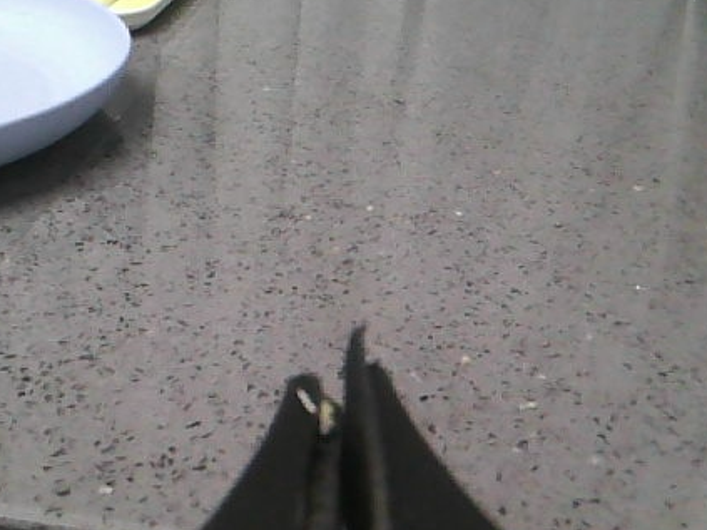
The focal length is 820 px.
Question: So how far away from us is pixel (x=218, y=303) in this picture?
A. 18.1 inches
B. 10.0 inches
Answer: B

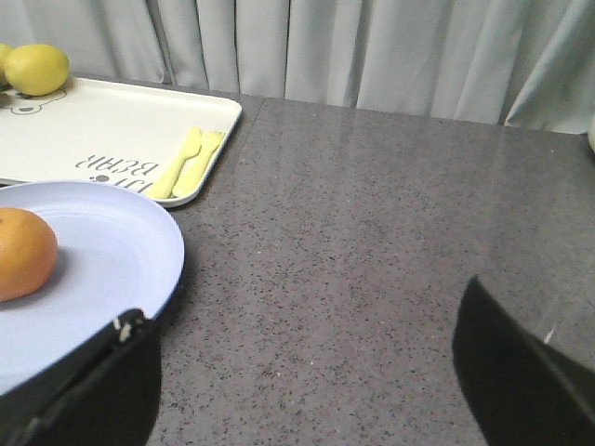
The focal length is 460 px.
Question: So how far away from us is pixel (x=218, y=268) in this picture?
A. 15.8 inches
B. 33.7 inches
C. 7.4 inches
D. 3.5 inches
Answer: A

